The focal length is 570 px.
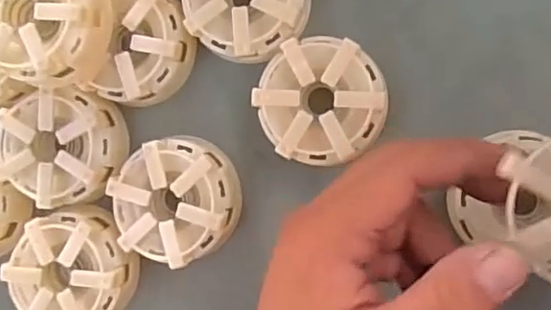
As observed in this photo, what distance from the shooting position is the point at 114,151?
12.46 inches

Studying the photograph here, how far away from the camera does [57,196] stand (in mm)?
307

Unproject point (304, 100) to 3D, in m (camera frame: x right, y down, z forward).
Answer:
(0.014, -0.027, 0.281)

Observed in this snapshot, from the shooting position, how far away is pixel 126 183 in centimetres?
30.2

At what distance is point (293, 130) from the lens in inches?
11.04

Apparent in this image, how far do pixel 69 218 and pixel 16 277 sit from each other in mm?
42

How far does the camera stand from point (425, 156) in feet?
0.725

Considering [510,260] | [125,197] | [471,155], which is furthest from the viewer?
[125,197]

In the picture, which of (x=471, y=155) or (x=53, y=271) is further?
(x=53, y=271)

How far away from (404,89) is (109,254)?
180mm

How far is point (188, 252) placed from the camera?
298 mm

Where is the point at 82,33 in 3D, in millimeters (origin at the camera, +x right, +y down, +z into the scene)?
(-95, -60, 278)

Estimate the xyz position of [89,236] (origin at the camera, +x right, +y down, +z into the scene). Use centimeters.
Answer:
(-9.7, 4.2, 30.4)

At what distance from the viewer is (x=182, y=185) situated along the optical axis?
0.294m

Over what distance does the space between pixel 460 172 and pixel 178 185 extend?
0.141 metres

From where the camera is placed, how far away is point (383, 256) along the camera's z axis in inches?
10.16

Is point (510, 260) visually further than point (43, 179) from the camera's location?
No

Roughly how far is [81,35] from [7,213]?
11.6cm

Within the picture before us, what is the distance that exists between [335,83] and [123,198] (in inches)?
4.97

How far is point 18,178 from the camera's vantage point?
0.320m

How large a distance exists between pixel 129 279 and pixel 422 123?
0.591ft

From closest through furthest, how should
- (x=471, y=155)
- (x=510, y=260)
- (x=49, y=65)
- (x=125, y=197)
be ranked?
(x=510, y=260) → (x=471, y=155) → (x=49, y=65) → (x=125, y=197)

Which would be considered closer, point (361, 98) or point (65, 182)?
point (361, 98)
